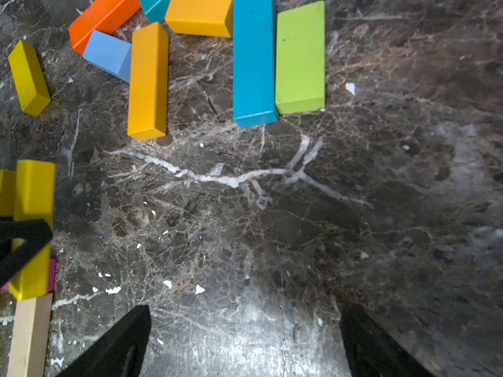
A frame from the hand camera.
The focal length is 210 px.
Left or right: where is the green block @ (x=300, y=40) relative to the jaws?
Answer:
Right
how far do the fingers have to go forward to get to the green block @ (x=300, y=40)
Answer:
9.9 cm
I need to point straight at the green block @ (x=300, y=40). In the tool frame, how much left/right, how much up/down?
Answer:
Right: 3.5 cm; up: 10.9 cm
